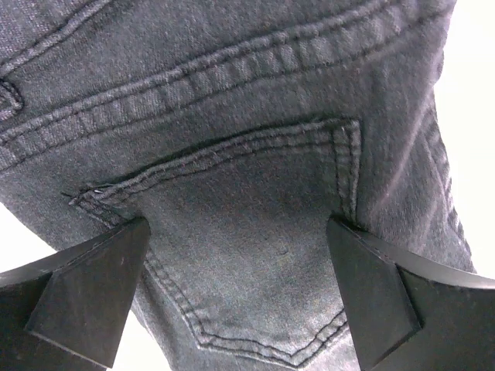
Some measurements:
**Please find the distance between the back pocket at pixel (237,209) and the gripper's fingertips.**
0.6in.

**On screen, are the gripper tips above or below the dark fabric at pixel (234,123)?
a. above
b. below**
b. below

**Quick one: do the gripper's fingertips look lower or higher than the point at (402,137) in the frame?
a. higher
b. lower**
b. lower

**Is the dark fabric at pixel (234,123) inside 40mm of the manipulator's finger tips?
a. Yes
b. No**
b. No

